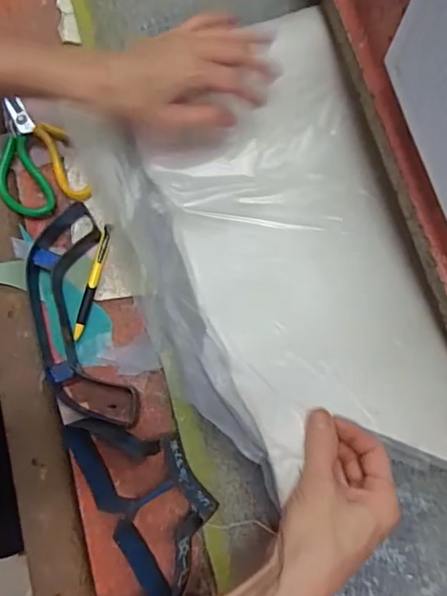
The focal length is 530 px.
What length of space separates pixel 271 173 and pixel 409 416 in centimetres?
27.7

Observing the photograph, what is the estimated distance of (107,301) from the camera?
56.0cm

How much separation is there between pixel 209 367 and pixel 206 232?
0.148 metres

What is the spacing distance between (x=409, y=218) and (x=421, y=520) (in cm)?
27.8

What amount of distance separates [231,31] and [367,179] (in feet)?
0.640

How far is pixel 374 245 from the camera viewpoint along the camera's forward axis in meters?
0.523

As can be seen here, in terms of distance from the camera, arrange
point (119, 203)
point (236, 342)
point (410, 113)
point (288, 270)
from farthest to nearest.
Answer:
point (119, 203) → point (288, 270) → point (236, 342) → point (410, 113)

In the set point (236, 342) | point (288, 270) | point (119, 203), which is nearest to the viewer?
point (236, 342)

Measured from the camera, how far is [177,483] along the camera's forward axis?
0.467 m

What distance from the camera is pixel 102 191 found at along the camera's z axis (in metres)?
0.573

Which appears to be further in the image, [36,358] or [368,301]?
[36,358]

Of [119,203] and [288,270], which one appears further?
[119,203]

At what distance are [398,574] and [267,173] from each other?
0.406 metres

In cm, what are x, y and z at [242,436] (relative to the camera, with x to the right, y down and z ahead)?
(1.5, 10.7, 40.5)

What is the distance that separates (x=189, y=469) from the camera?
490 millimetres

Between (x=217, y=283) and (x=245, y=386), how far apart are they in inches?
4.46

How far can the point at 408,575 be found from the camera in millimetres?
478

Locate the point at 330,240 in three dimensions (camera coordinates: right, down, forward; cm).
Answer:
(10.7, -5.7, 52.7)

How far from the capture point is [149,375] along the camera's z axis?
54.0 cm

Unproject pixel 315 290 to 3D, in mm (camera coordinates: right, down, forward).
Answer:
(86, -6, 494)

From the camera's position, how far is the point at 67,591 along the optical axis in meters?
0.484

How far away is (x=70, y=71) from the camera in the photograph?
17.22 inches

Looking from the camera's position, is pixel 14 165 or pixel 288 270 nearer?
pixel 288 270
